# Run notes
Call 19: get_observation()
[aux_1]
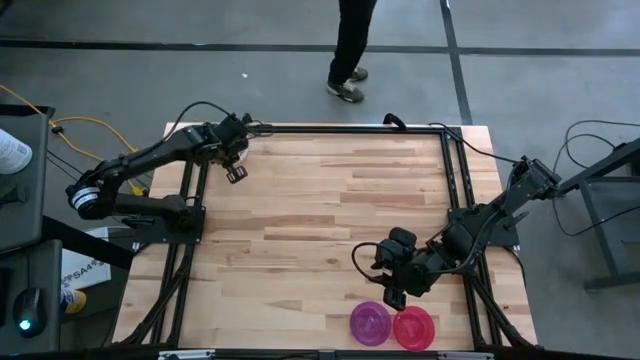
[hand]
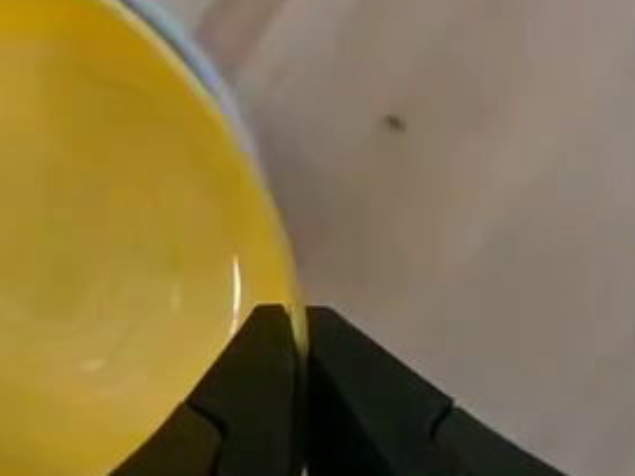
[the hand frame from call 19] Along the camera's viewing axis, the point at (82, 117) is 13.2 cm out.
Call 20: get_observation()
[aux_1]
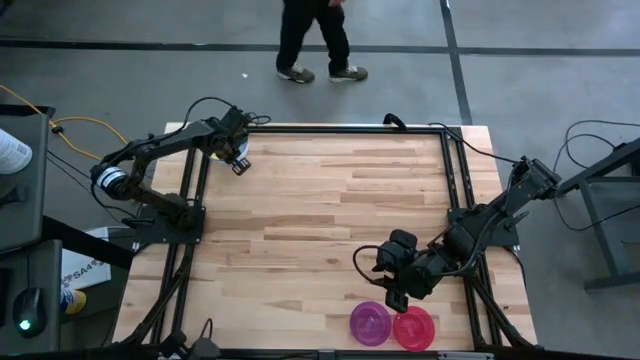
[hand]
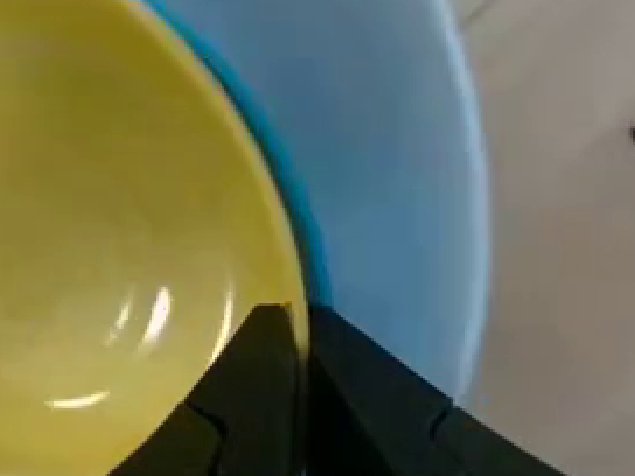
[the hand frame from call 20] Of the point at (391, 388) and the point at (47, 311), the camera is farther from the point at (47, 311).
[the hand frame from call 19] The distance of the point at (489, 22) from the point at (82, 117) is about 13.8 cm.
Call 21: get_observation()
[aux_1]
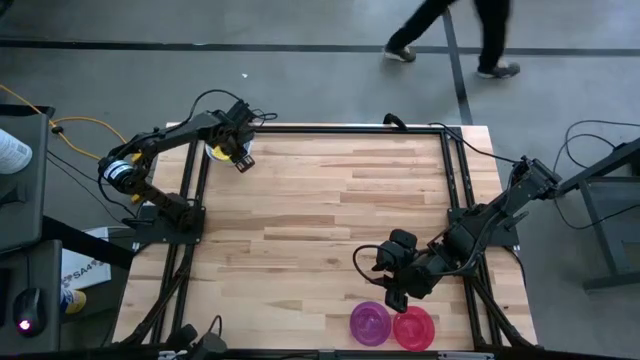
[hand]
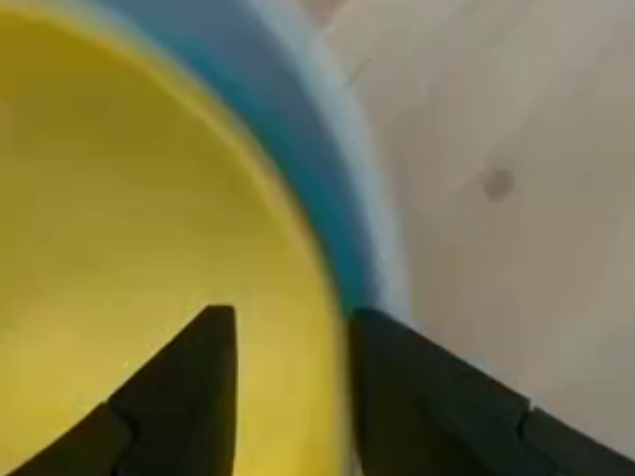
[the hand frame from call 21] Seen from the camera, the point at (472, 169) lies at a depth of 16.5 cm.
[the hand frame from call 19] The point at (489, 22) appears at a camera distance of 22.7 cm.
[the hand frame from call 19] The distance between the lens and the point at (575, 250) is 22.5 cm.
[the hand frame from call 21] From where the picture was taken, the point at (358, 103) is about 16.4 cm away.
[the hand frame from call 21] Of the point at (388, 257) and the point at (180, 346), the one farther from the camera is the point at (388, 257).
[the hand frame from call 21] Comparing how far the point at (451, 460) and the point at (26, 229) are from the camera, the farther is the point at (26, 229).
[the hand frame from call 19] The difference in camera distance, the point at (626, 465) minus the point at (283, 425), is 15.3 cm.
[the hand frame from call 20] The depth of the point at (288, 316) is 10.1 cm.
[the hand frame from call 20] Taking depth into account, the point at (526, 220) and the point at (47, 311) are 9.3 cm apart.
